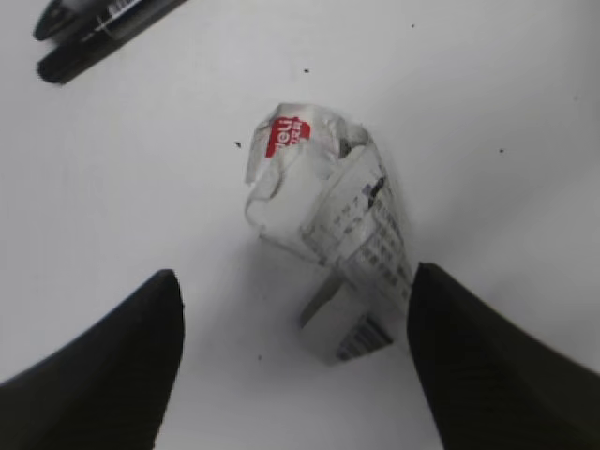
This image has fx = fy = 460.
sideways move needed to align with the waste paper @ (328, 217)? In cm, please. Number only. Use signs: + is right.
+1.2
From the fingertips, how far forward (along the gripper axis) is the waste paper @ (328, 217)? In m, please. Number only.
0.043
